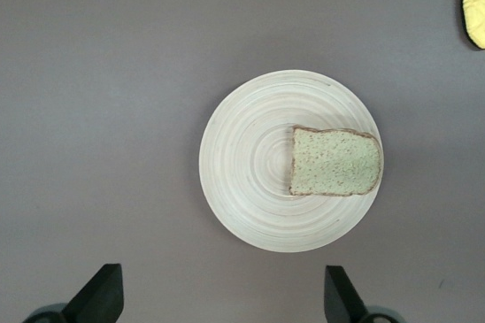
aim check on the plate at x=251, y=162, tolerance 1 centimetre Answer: No
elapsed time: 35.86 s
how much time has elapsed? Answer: 35.86 s have elapsed.
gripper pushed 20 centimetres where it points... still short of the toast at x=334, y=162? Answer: Yes
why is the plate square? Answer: the plate isn't square, it's round.
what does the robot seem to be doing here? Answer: it looks like it's either putting a slice of bread on a plate or about to pick it up.
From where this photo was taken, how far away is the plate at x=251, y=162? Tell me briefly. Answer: Roughly 59 centimetres from the viewpoint.
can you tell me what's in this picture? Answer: a slice of bread sits on a round, pale plate on a grey surface, with two dark gripper fingers at the bottom edge and a bit of something yellow in the top right corner.
